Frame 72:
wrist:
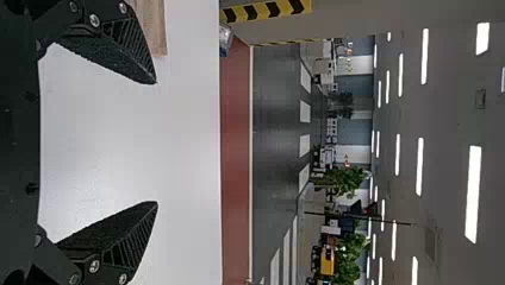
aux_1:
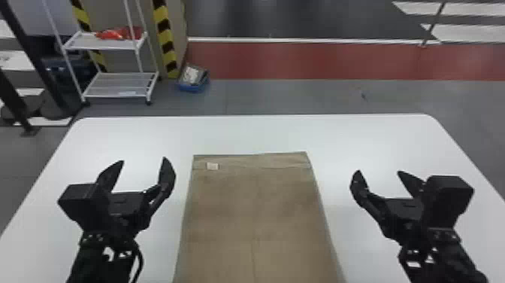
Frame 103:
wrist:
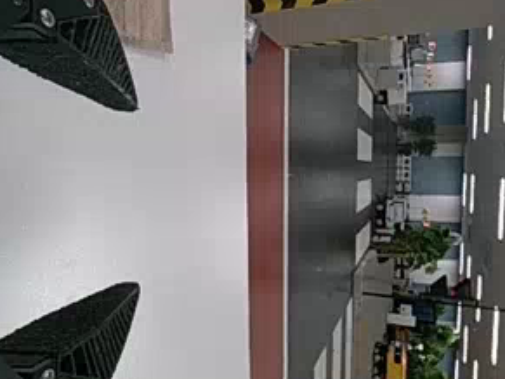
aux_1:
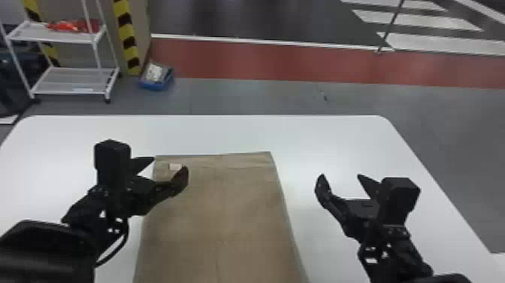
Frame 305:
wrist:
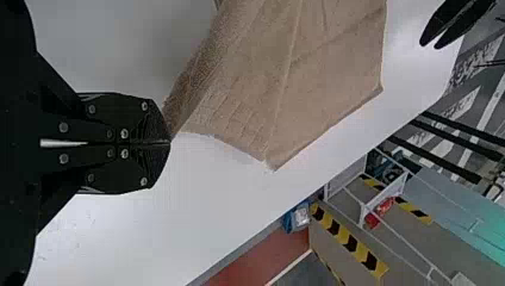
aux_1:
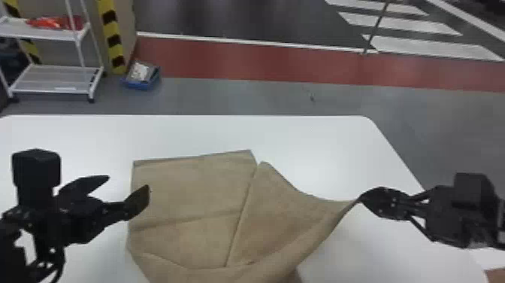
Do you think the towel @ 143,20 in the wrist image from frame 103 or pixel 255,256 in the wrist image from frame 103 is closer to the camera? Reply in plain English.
I'd say the towel @ 143,20 in the wrist image from frame 103.
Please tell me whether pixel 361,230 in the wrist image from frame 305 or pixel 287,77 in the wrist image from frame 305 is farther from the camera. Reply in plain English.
Pixel 361,230 in the wrist image from frame 305, it's more distant.
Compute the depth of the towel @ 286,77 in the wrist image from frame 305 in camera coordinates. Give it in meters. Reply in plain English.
About 0.42 m from the camera.
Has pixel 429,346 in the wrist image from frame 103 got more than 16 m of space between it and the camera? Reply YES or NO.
NO
